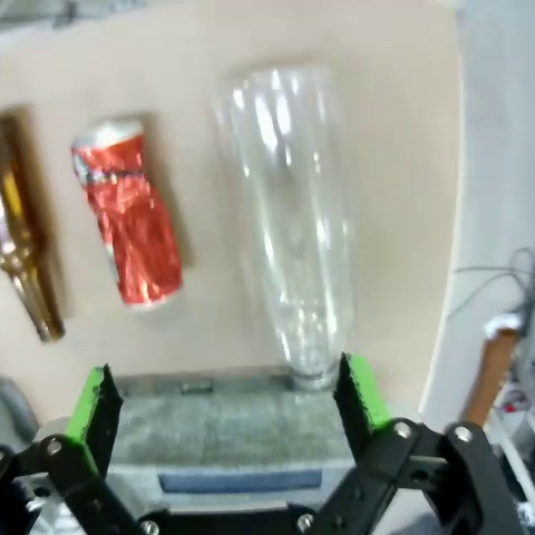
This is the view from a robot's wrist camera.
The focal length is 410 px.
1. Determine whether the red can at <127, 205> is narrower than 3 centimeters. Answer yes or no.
no
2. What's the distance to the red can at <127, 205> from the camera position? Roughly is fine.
The camera is separated from the red can at <127, 205> by 26 centimeters.
